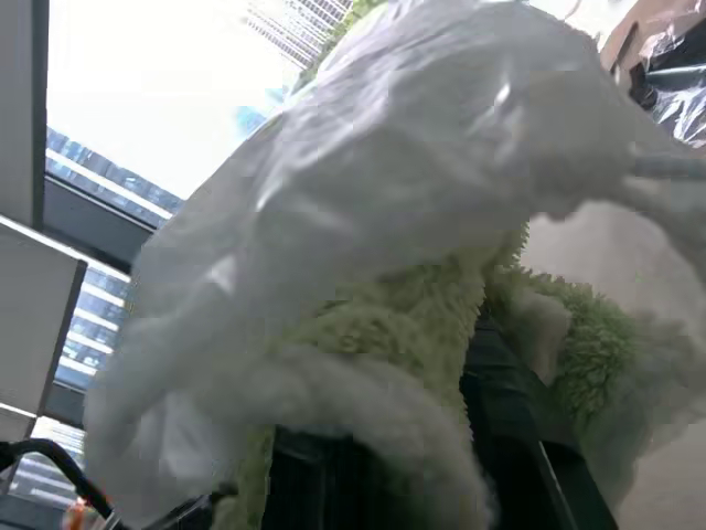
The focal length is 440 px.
- In this picture, how far from the camera is the light green towel at pixel (408, 332)?
(A) 19.9 cm
(B) 11.0 cm
(C) 6.1 cm
- (C) 6.1 cm
- In this picture, how far from the camera is point (370, 327)?
(A) 6.0 cm
(B) 9.2 cm
(C) 14.2 cm
- (A) 6.0 cm
- In this picture, how far from the camera is point (563, 330)?
(A) 8.6 cm
(B) 17.6 cm
(C) 4.2 cm
(D) 2.1 cm
- (A) 8.6 cm
